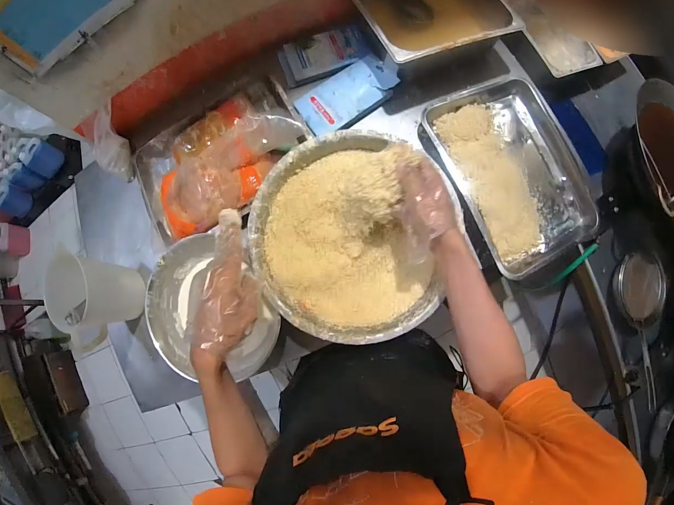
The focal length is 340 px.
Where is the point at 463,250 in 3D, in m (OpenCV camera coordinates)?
(0.166, -0.001, 0.423)

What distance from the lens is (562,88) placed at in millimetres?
877

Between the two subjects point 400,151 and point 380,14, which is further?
point 380,14

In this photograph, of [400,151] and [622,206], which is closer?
[400,151]

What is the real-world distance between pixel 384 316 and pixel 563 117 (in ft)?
3.098

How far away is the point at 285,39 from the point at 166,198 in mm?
452

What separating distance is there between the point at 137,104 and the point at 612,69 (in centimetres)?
151.9

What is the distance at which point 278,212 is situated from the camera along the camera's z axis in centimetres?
56.7

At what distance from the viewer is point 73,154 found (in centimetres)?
167.4

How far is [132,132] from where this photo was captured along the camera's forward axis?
28.43 inches

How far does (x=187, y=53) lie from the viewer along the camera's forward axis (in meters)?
0.595

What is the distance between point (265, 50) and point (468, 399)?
0.797 m

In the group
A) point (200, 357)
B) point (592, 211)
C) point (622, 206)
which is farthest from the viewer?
point (622, 206)

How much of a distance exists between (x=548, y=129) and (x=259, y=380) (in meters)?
1.530

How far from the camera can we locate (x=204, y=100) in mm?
750

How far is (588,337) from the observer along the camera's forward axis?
1.337m

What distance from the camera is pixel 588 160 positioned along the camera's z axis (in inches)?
32.99

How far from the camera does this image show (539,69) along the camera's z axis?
0.901 meters

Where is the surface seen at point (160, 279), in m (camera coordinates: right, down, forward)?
(-0.338, 0.056, 0.586)

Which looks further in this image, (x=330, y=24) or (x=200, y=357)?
(x=330, y=24)

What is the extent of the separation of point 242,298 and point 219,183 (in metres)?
0.336

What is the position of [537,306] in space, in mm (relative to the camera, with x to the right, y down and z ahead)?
(939, 275, 1387)

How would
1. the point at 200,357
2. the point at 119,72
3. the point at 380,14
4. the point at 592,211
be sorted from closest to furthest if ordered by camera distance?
1. the point at 200,357
2. the point at 119,72
3. the point at 592,211
4. the point at 380,14
